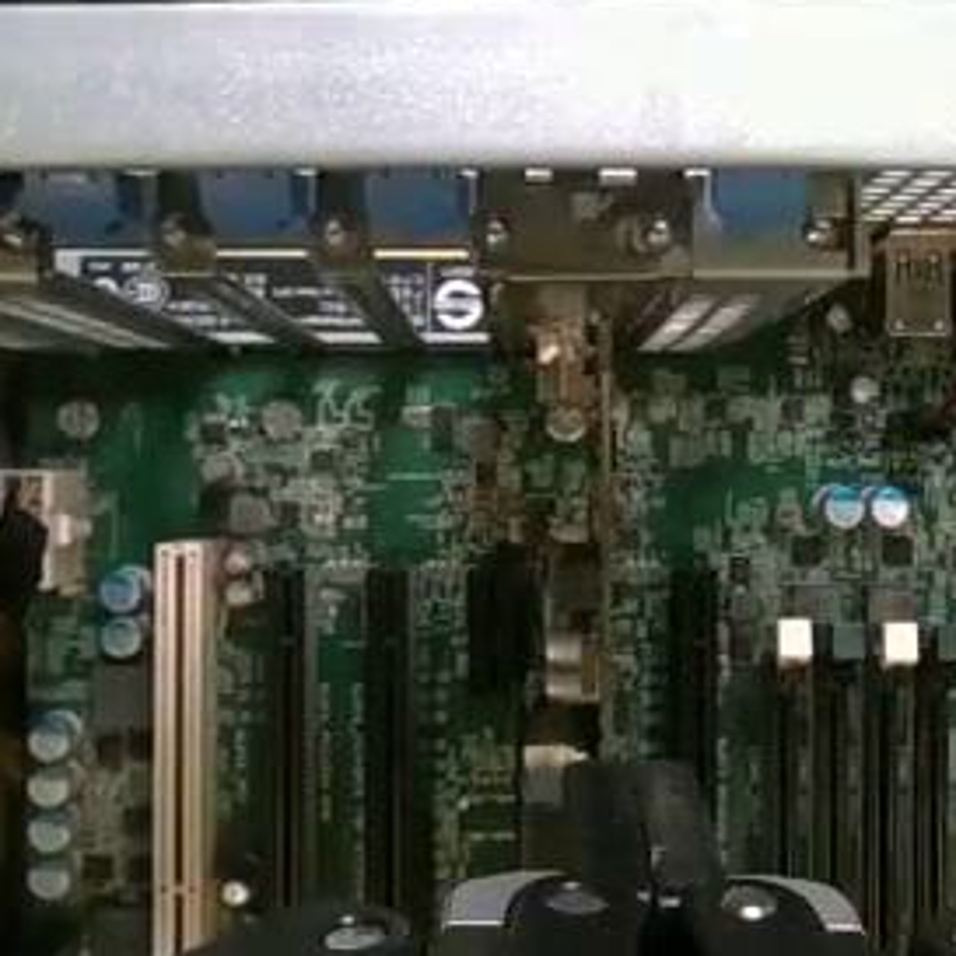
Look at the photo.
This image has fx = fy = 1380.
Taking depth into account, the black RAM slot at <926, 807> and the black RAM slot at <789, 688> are 3.7 cm apart.
